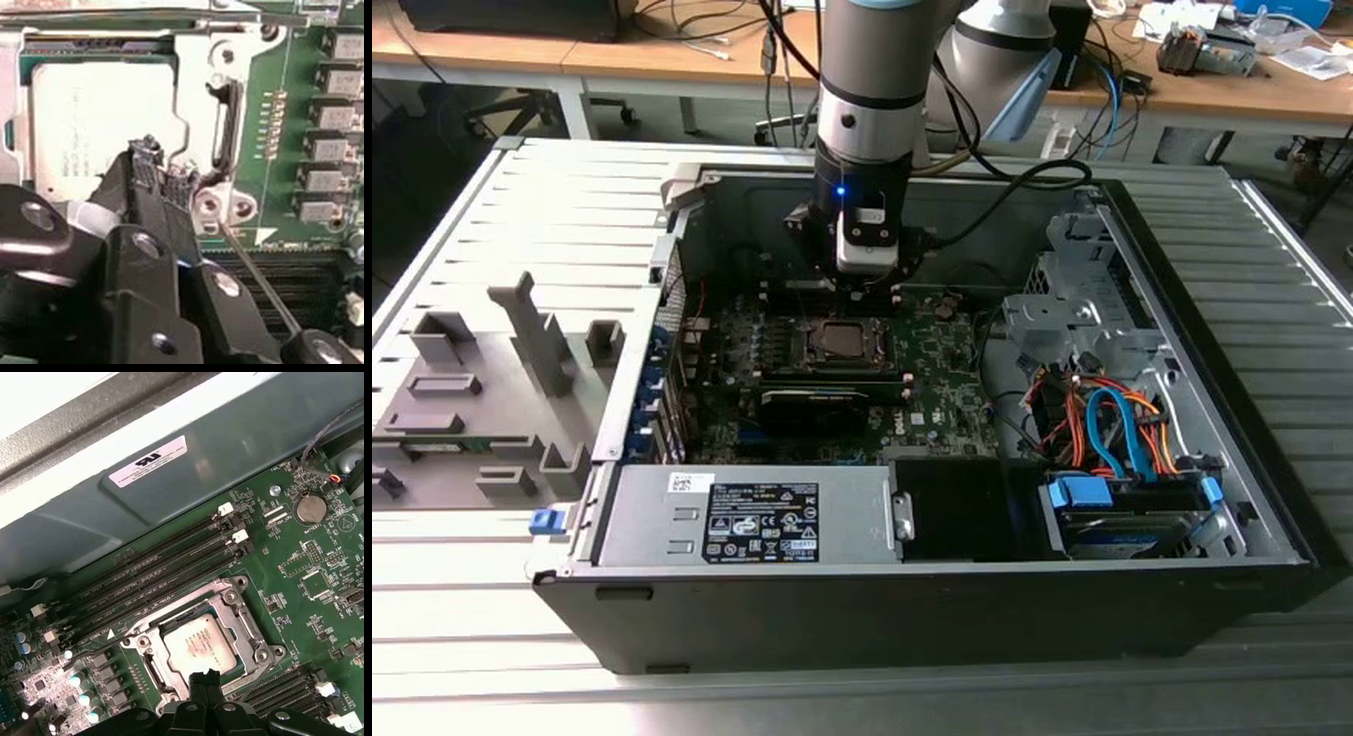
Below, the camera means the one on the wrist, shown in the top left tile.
**Question:** What's the camera's distance to the spot at pixel (141, 217)?
Options: 21 cm | 32 cm | 9 cm | 14 cm
**Answer:** 14 cm

**Question:** The spot at pixel (304, 259) is it farther from camera than the spot at pixel (361, 42)?
Options: No | Yes
**Answer:** Yes

**Question:** Of the spot at pixel (150, 241) and the spot at pixel (290, 73), which sits deeper in the scene?
Options: the spot at pixel (290, 73) | the spot at pixel (150, 241)
**Answer:** the spot at pixel (290, 73)

**Question:** Tell me whether the spot at pixel (175, 206) is closer to the camera than the spot at pixel (78, 142).
Options: Yes | No
**Answer:** Yes

**Question:** How far off is the spot at pixel (361, 42) from the spot at pixel (78, 142)?
Options: 4 cm | 8 cm
**Answer:** 8 cm

